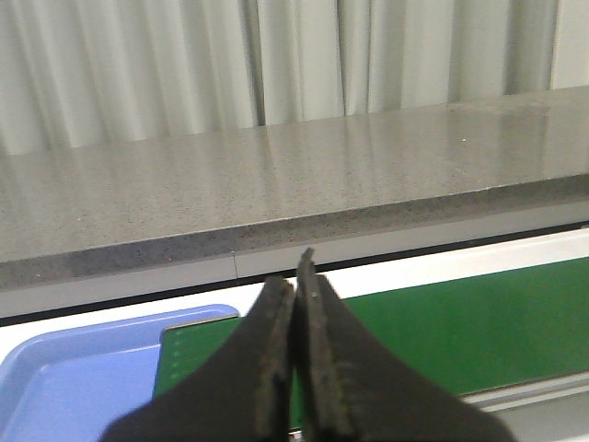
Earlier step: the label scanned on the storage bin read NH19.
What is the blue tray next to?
The blue tray is next to a dark green panel, which is on its right.
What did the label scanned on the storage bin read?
The label on the storage bin read NH19.
Need depth of the blue tray at (75, 378) from the camera.
about 503 millimeters
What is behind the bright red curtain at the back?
The curtain at the back is pale grey or white, not bright red, and nothing behind it can be seen.
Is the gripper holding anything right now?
No, nothing can be seen held in the gripper.
Is the point at (228, 243) more distant from the camera than 800 millimeters? (Y/N)
N
